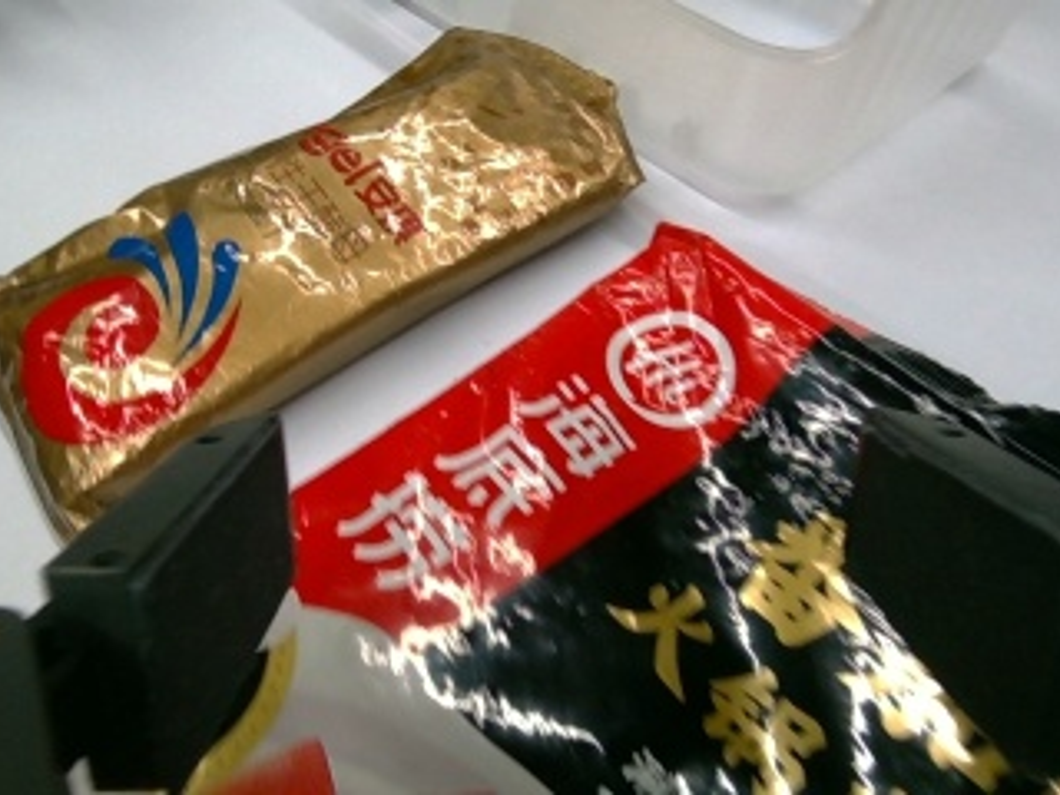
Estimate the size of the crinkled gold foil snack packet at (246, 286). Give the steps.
Actual size: about 17.7 cm
Opposite edges: (8, 417), (610, 88)
Size in pixels = sqrt((610 - 8)^2 + (417 - 88)^2) = 686 px
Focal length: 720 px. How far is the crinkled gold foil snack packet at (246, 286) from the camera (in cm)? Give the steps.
Depth = focal length * actual size / size in pixels = 720 * 17.7 / 686 = 18.6 cm
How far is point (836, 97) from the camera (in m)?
0.174
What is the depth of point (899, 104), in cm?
21.1
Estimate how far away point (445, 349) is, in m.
0.190
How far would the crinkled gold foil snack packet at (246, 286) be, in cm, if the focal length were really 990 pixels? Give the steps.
Depth = focal length * actual size / size in pixels = 990 * 17.7 / 686 = 25.5 cm
